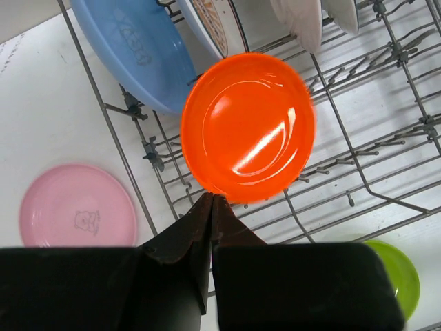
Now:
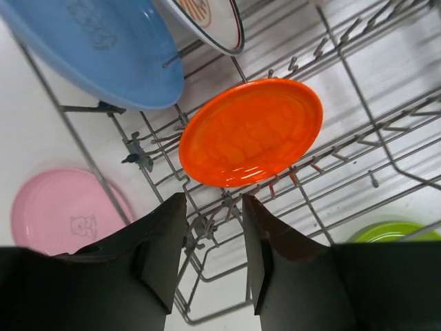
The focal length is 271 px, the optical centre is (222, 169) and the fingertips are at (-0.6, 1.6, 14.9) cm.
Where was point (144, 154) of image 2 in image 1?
[158, 155]
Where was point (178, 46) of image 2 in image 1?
[197, 72]
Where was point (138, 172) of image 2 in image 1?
[150, 171]
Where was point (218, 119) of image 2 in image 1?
[222, 130]
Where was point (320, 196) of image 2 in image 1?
[305, 210]
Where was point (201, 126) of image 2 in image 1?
[207, 135]
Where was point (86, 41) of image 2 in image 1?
[131, 56]
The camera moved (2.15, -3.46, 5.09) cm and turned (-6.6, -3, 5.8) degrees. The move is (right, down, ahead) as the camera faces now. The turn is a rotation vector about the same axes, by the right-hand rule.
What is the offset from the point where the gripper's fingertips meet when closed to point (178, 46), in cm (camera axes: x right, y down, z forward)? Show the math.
Same point in image 1: (197, 72)
Lens distortion: small
Without the rotation = (197, 72) rotated by (6.6, 3, -5.8) degrees = (199, 38)
Parallax in x = 199 - 178 = 21 px
Pixels from centre = 199 - 222 = -23 px
Depth = (focal length × move right - pixels from centre × move ahead) / parallax = (271 × 2.15 - (-23) × 5.09) / 21 = (582.65 - (-117.07)) / 21 = 699.72 / 21 = 33.3 cm
Right of the camera = (x - centre x) × depth / focal length = (178 - 222) × 33.3 / 271 = -5.4 cm
Down from the camera = (y - centre y) × depth / focal length = (46 - 169) × 33.3 / 271 = -15.1 cm
From the fingertips = (right, down, depth) - fingertips = (-5.4, -15.1, 33.3) - (-0.6, 1.6, 14.9) = (-4.8, -16.7, 18.4) cm
Between the fingers? no
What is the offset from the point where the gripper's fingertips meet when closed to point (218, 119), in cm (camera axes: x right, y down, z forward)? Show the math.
Same point in image 1: (222, 130)
Lens distortion: small
Without the rotation = (222, 130) rotated by (6.6, 3, -5.8) degrees = (231, 97)
Parallax in y = 97 - 119 = -22 px
Pixels from centre = 97 - 169 = -72 px
Depth = (focal length × move down - pixels from centre × move ahead) / parallax = (271 × (-3.46) - (-72) × 5.09) / (-22) = (-937.66 - (-366.48)) / (-22) = -571.18 / (-22) = 26.0 cm
Right of the camera = (x - centre x) × depth / focal length = (218 - 222) × 26.0 / 271 = -0.4 cm
Down from the camera = (y - centre y) × depth / focal length = (119 - 169) × 26.0 / 271 = -4.8 cm
From the fingertips = (right, down, depth) - fingertips = (-0.4, -4.8, 26.0) - (-0.6, 1.6, 14.9) = (0.2, -6.4, 11.1) cm
Between the fingers? no
